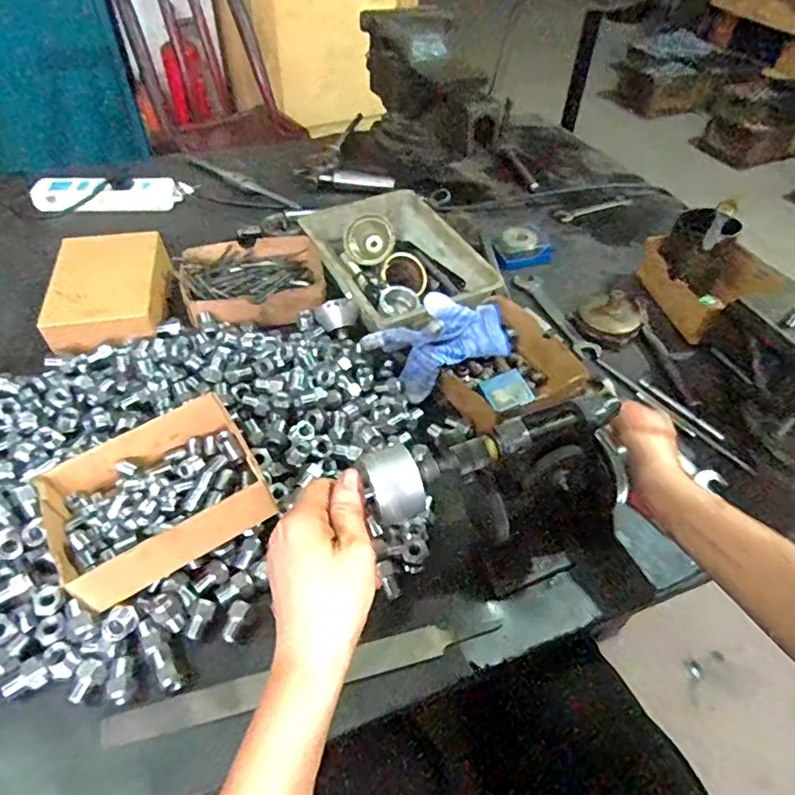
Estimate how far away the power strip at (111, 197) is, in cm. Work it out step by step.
Edges: (29, 195), (191, 193)
Actual size ≈ 24.9 cm
Size in pixels = sqrt((191 - 29)^2 + (195 - 193)^2) = 162 px
Focal length ≈ 570 px
Depth = focal length * actual size / size in pixels = 570 * 24.9 / 162 = 87.6 cm
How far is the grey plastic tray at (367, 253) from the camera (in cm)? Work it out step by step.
Edges: (299, 218), (503, 289)
Actual size ≈ 28.0 cm
Size in pixels = sqrt((503 - 299)^2 + (289 - 218)^2) = 216 px
Depth = focal length * actual size / size in pixels = 570 * 28.0 / 216 = 73.9 cm
